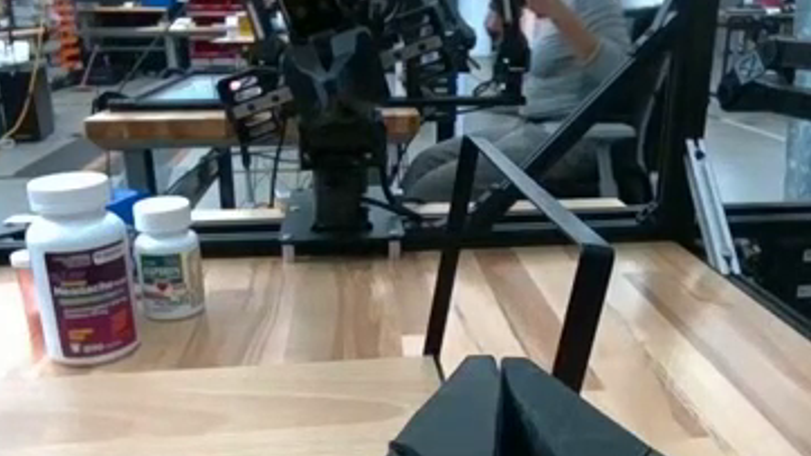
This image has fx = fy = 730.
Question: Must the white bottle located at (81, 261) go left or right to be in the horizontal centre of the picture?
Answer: right

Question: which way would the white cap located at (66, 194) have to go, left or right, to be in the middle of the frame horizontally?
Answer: right

